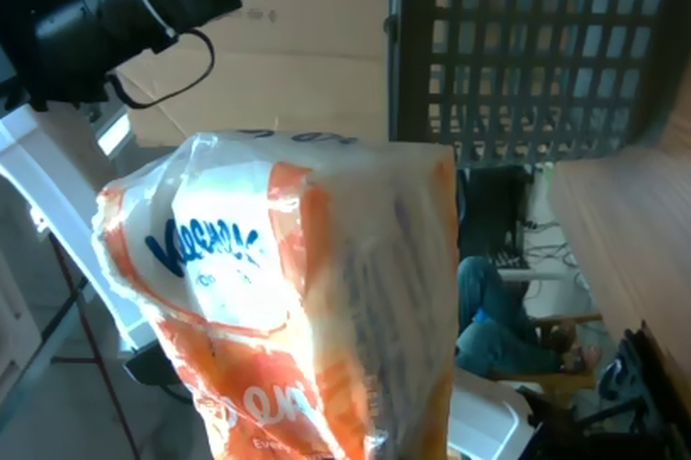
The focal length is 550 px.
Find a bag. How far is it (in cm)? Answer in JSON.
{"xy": [277, 236], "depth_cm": 7.4}
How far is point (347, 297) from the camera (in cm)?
7.6
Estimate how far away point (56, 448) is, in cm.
406.9
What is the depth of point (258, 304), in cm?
8.3
